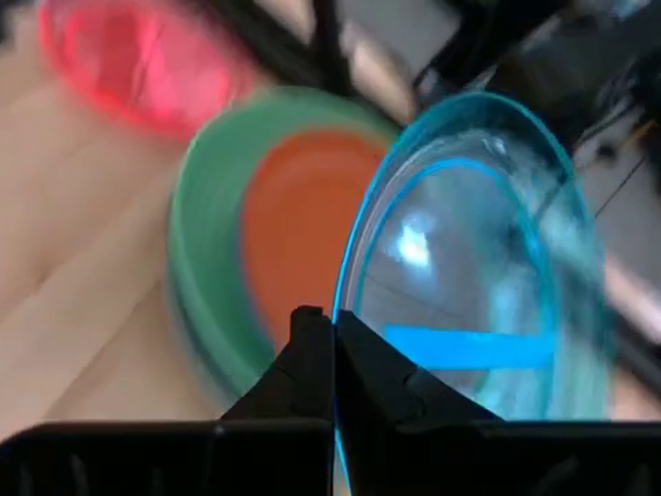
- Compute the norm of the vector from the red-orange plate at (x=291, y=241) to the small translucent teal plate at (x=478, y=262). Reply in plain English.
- As the crow flies, the red-orange plate at (x=291, y=241) to the small translucent teal plate at (x=478, y=262) is 11.6 cm.
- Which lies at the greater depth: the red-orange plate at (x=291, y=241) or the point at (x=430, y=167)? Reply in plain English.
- Between the red-orange plate at (x=291, y=241) and the point at (x=430, y=167), the greater distance from the camera belongs to the red-orange plate at (x=291, y=241).
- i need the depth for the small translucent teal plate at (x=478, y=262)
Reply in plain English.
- The range from the camera to the small translucent teal plate at (x=478, y=262) is 17.0 cm.
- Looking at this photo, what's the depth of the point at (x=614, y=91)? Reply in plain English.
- The camera is separated from the point at (x=614, y=91) by 38.0 cm.
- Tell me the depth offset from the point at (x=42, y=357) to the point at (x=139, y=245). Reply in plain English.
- The front-to-back separation from the point at (x=42, y=357) back to the point at (x=139, y=245) is 5.5 cm.
